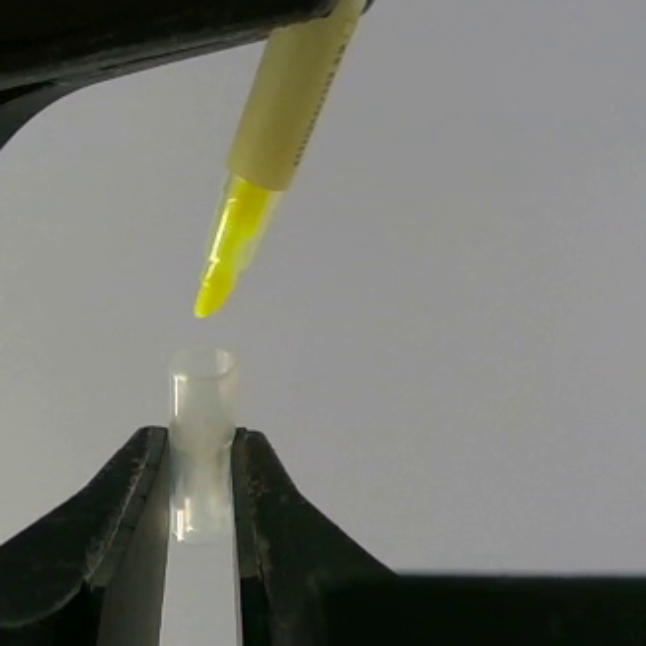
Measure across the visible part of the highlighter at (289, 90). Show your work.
Actual size ≈ 1.1 cm
Opposite edges: (255, 78), (324, 103)
Apparent size = √((324 − 255)² + (103 − 78)²) = 73 px
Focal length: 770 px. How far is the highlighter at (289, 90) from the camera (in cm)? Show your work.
Depth = focal length × actual size / apparent size = 770 × 1.1 / 73 = 11.6 cm
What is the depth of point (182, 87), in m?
0.64
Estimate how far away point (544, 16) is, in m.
0.60
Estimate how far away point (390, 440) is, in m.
0.62
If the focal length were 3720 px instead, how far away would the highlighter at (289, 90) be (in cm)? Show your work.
Depth = focal length × actual size / apparent size = 3720 × 1.1 / 73 = 56.1 cm
